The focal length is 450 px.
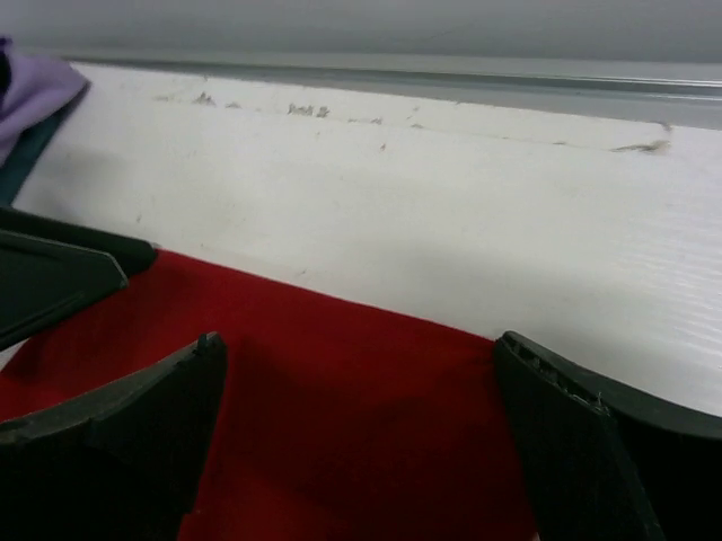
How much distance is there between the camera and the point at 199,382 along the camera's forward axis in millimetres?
124

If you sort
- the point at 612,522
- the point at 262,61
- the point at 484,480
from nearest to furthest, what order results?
the point at 612,522 → the point at 484,480 → the point at 262,61

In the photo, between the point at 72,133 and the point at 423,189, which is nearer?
the point at 423,189

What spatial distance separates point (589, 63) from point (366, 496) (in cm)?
19.7

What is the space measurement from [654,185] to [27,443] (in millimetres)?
179

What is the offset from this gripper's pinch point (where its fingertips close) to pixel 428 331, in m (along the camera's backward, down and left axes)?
(-0.014, -0.003, -0.025)

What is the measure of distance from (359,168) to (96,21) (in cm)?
31.3

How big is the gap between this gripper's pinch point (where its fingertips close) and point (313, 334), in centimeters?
3.2

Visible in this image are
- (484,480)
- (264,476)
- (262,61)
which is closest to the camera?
(484,480)

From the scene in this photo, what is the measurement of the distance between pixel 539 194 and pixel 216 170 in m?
0.165

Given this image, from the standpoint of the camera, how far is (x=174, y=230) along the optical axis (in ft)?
0.780

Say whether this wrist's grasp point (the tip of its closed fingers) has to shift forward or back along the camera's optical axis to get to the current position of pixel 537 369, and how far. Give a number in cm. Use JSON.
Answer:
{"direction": "back", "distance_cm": 3.4}

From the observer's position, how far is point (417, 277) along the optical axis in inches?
6.86

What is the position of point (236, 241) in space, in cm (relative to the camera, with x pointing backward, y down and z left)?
(-21.8, -1.7, 6.3)

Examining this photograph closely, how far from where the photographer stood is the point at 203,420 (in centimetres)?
12.7

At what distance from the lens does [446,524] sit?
135mm

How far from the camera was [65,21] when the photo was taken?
382 millimetres

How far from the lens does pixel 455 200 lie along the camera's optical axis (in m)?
0.178

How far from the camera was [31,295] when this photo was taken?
0.135 metres

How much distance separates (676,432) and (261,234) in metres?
0.180

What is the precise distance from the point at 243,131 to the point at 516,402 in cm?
19.3

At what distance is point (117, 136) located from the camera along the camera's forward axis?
287 millimetres

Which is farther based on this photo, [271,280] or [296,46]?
[296,46]

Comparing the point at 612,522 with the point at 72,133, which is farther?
the point at 72,133

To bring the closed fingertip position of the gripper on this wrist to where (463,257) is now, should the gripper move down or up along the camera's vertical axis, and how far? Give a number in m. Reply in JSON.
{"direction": "up", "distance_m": 0.030}

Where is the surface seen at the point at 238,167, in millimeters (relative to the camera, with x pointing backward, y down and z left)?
(-233, -57, 66)

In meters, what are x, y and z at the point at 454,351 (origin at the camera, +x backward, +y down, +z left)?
(-0.154, 0.026, -0.031)
